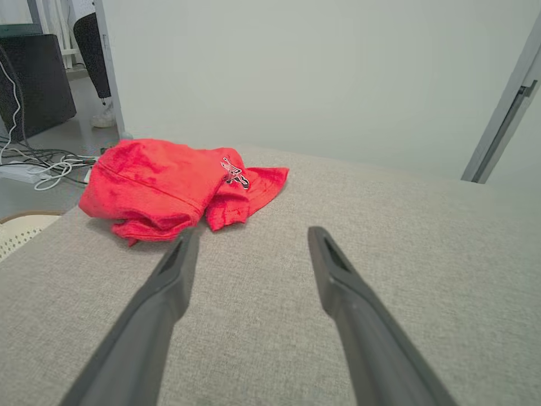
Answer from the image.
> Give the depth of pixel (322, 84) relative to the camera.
0.673 m
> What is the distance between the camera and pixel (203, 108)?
0.767 m
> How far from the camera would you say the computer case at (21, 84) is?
1.225 m
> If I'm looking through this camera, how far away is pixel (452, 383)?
0.165 m
